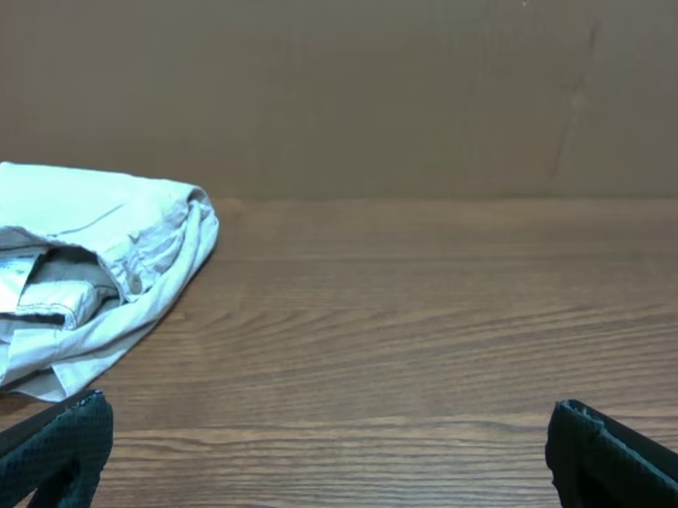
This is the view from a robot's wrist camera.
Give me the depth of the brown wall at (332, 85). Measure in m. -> approx. 0.552 m
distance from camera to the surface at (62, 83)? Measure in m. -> approx. 0.521 m
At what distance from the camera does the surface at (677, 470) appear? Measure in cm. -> approx. 6.5 cm
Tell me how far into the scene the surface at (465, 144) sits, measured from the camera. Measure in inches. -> approx. 24.0 in
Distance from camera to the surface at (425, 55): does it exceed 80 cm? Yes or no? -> no
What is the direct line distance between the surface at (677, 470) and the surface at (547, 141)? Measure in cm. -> approx. 63.0 cm
